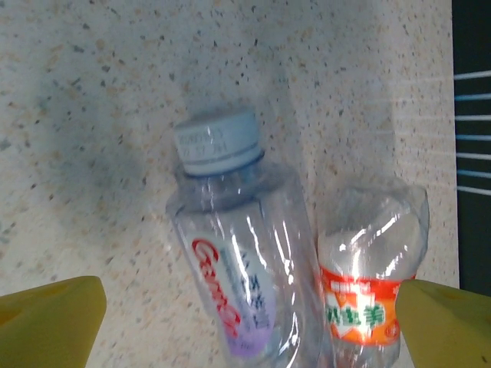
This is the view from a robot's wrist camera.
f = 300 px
* **EE-frame vertical error the white cap at (x=217, y=143) (centimeters):** up by 3.8
* **the white cap at (x=217, y=143) depth from viewpoint (centimeters):** 10.2
* **jaws-to-blue-labelled bottle at (x=235, y=208) translation (centimeters):** left by 0.5, up by 1.9 and forward by 2.0
* **the white cap at (x=217, y=143) lateral displacement from the gripper axis (centimeters):** left by 1.1
